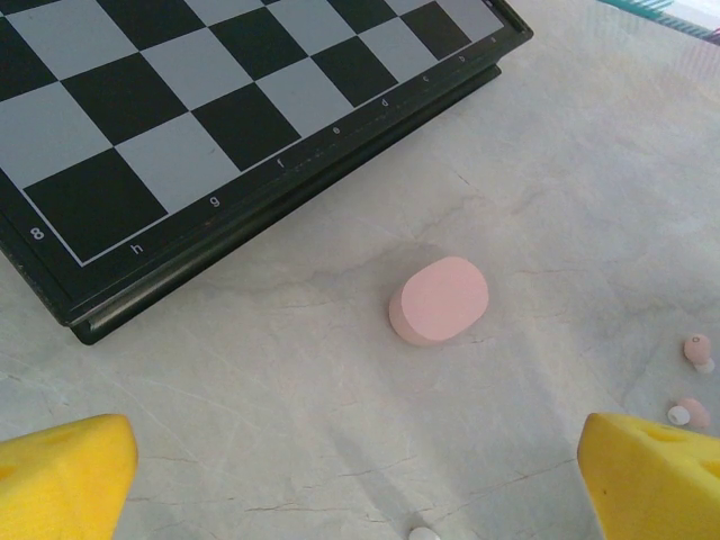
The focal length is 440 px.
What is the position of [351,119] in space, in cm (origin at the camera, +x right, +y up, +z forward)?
(-0.1, 8.4, 24.5)

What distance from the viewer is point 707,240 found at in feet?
1.255

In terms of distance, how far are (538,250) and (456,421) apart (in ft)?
0.458

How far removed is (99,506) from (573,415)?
27.2cm

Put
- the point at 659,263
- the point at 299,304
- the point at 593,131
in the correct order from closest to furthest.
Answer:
1. the point at 299,304
2. the point at 659,263
3. the point at 593,131

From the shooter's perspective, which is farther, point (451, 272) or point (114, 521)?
point (451, 272)

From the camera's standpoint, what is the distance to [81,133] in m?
0.193

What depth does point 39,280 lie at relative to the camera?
167mm

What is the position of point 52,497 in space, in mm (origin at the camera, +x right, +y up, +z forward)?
(-48, -36, 70)

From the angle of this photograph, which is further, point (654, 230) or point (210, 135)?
point (654, 230)

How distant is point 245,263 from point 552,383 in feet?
0.668

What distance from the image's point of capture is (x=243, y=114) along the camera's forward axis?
223 mm

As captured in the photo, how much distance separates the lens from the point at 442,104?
32.2cm

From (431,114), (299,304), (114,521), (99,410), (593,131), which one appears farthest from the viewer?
(593,131)

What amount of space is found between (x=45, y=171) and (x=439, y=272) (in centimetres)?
19.4

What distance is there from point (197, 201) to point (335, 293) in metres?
0.091

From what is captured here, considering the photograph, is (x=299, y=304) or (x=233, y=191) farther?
(x=299, y=304)

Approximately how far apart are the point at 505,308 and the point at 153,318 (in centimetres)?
20.9

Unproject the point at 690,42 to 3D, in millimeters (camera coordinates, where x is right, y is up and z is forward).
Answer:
(382, 260, 497)

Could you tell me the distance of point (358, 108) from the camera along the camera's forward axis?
0.818ft

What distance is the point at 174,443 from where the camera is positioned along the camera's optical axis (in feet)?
0.658

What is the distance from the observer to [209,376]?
0.705 feet

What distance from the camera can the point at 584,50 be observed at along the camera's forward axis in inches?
16.60
